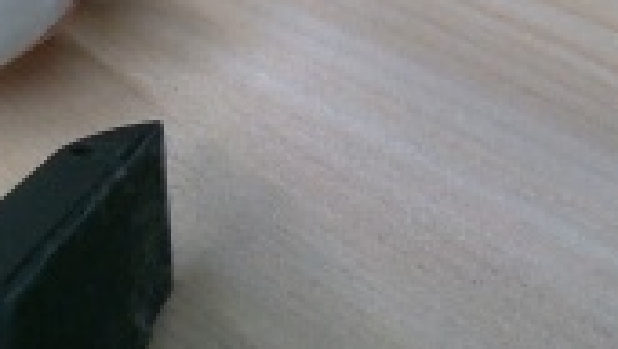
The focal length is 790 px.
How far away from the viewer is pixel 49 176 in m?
0.074

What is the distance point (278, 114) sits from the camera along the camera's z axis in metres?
0.117

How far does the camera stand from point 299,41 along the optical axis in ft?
0.400

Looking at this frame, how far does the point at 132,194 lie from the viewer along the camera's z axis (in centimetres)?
7.6

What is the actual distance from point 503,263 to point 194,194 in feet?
0.142

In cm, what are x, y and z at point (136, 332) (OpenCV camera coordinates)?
(-1.7, 1.5, 8.1)

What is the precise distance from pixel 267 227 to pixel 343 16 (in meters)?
0.036

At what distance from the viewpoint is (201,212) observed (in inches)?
4.40

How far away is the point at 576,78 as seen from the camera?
0.115m

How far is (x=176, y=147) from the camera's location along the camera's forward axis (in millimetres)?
116

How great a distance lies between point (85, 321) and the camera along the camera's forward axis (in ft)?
0.224

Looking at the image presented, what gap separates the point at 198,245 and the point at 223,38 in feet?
0.110

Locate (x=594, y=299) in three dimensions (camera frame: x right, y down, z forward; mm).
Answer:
(37, 16, 101)

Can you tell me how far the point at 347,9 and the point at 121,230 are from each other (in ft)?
0.206

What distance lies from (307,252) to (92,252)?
4.3 cm

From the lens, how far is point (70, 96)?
12.1 cm

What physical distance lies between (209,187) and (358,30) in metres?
0.033

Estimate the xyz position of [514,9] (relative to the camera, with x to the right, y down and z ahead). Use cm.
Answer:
(3.3, -2.6, 12.1)
